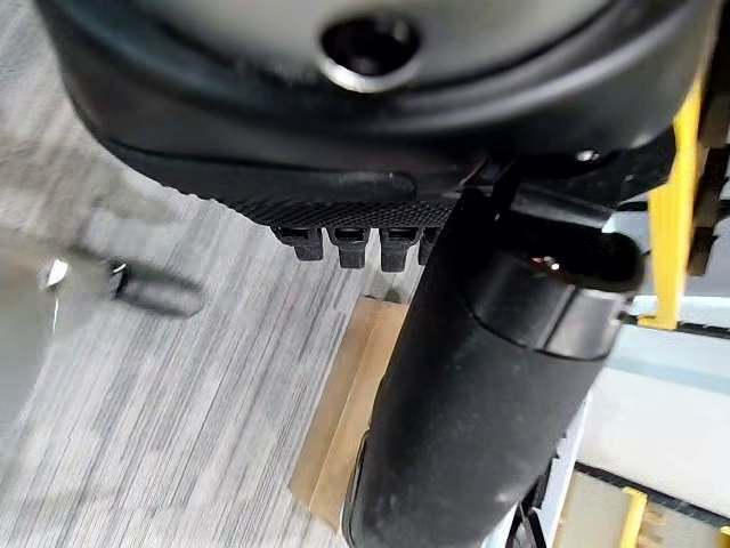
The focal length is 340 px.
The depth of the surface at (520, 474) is 7 cm.
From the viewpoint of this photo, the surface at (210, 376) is 65 cm away.
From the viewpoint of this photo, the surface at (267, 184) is 7 cm away.
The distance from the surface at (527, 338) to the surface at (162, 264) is 63 cm.
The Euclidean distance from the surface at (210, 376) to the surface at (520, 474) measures 68 cm.
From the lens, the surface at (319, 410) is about 84 cm away.
